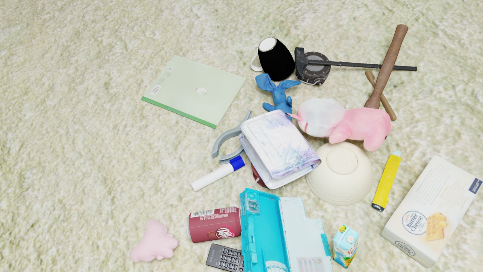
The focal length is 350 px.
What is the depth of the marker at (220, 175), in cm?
81.9
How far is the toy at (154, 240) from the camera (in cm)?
73.5
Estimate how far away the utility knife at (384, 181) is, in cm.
76.7
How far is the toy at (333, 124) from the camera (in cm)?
77.2
